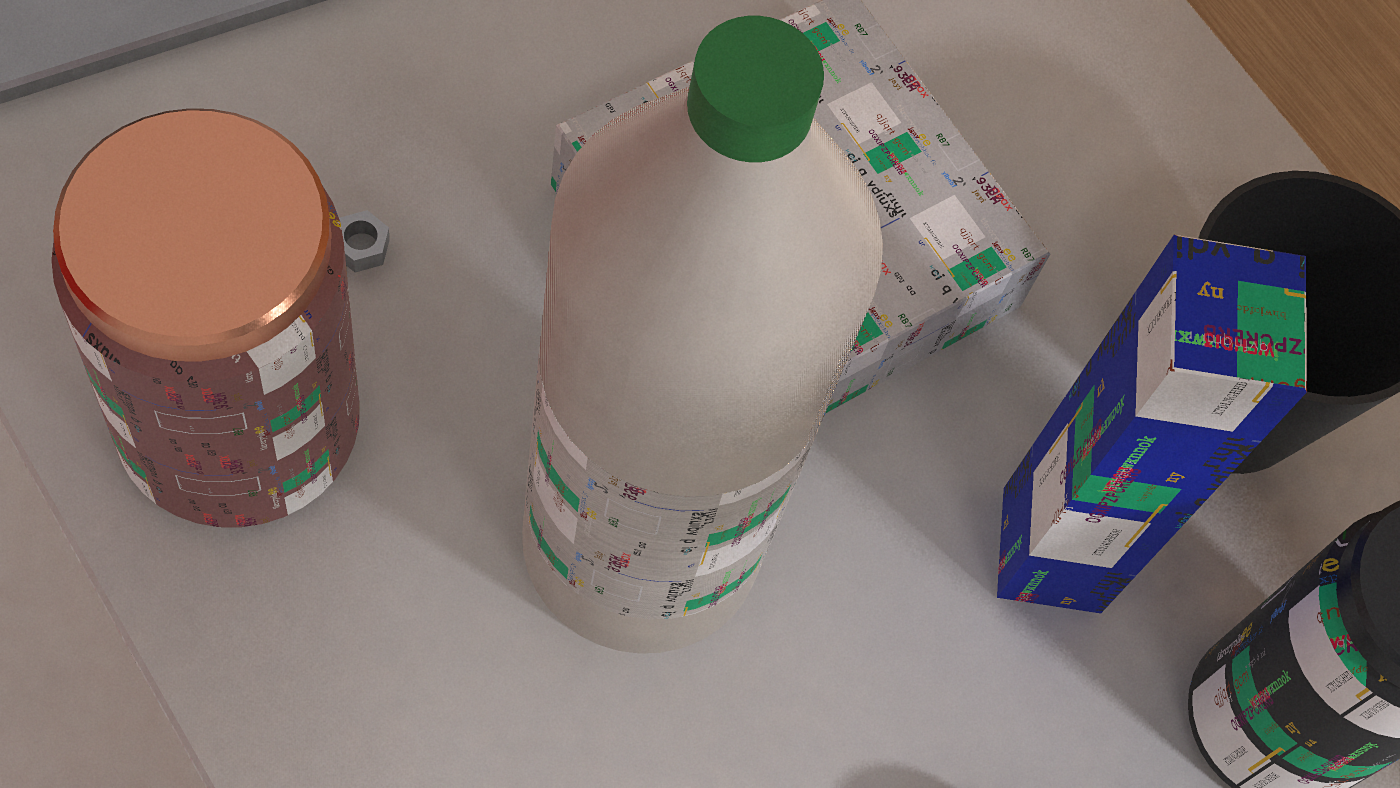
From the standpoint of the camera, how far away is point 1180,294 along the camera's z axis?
584 millimetres

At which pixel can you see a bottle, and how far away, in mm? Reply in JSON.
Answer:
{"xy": [691, 340], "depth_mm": 514}

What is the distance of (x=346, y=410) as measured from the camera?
711 mm

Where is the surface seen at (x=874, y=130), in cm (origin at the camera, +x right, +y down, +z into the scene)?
(6.6, -10.0, 78.0)

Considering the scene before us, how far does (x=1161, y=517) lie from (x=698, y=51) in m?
0.278

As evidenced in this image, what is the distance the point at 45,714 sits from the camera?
59.26 inches

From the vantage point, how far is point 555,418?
23.55 inches

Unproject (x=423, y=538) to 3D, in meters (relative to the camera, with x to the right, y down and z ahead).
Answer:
(-0.100, 0.052, 0.742)

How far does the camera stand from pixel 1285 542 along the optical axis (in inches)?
30.69

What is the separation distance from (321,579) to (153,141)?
0.594 ft

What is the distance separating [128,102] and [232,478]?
194mm

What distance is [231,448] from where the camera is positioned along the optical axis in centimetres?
66.5

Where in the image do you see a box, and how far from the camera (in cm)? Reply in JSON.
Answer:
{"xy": [1155, 421], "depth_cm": 60.5}

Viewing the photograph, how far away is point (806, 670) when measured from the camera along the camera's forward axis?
737mm

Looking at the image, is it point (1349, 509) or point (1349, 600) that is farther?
point (1349, 509)

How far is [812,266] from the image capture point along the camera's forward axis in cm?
51.0

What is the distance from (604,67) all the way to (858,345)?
175 mm

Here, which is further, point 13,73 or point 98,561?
point 13,73
